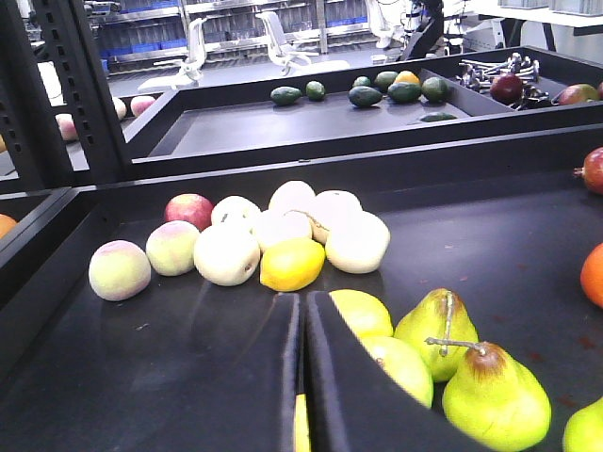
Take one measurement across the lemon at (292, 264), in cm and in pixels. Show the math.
True size ≈ 7.9 cm
Endpoints: (260, 264), (322, 264)
Size in the image = 322 − 260 = 62 px
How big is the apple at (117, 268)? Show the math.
True size ≈ 7.8 cm
Endpoints: (105, 244), (131, 296)
Size in the image = √((131 − 105)² + (296 − 244)²) = 58 px
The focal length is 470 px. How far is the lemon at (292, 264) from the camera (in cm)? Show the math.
Distance from the camera = focal length × true size ÷ size in the image = 470 × 7.9 ÷ 62 = 59.9 cm
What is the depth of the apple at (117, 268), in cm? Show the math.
Distance from the camera = focal length × true size ÷ size in the image = 470 × 7.8 ÷ 58 = 63.2 cm
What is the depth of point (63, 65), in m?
0.762
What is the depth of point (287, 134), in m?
1.219
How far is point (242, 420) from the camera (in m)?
0.065
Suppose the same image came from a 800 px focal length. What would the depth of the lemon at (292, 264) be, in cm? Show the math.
Distance from the camera = focal length × true size ÷ size in the image = 800 × 7.9 ÷ 62 = 101.9 cm
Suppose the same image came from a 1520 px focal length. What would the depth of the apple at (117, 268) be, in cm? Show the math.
Distance from the camera = focal length × true size ÷ size in the image = 1520 × 7.8 ÷ 58 = 204.4 cm
